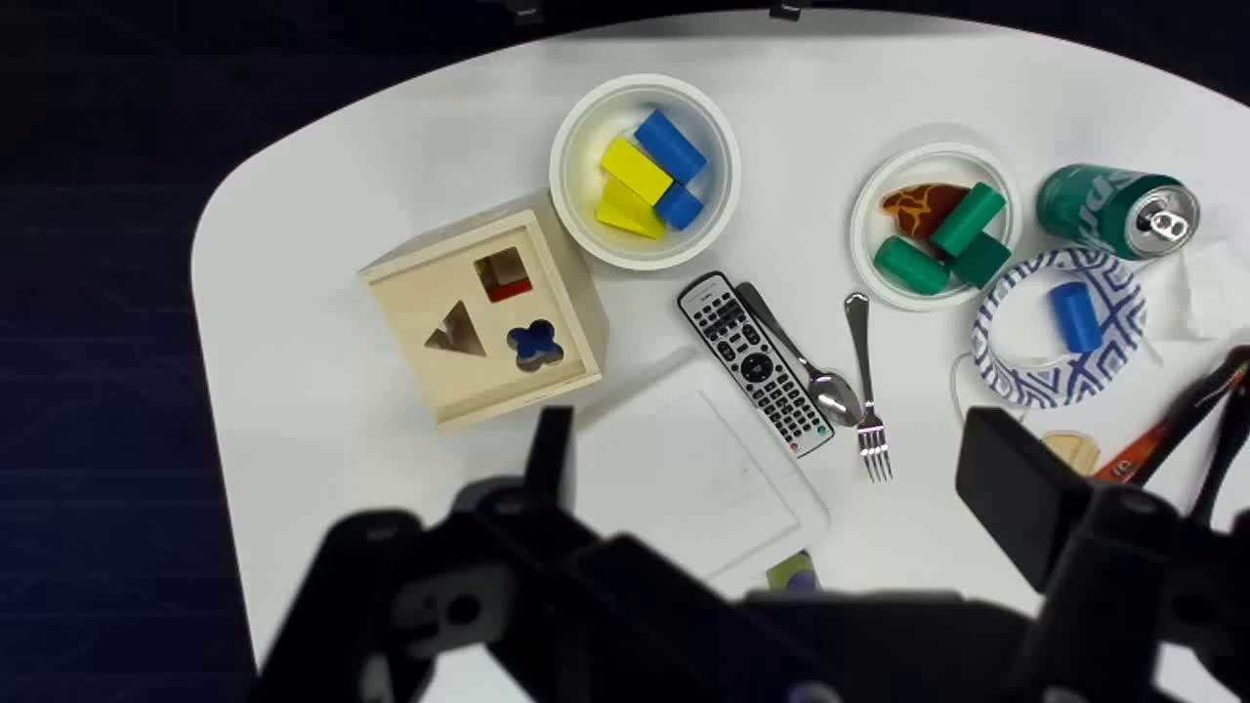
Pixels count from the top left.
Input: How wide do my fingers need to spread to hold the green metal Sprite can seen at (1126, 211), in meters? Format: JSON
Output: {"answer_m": 0.065}
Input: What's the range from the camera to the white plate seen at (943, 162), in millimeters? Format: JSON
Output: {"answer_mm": 627}
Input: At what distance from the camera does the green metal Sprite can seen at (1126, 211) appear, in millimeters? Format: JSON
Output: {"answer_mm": 528}
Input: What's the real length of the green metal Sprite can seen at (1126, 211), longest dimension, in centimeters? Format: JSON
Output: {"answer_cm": 12.3}
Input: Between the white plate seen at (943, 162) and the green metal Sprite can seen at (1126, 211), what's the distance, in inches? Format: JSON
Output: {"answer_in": 5.8}
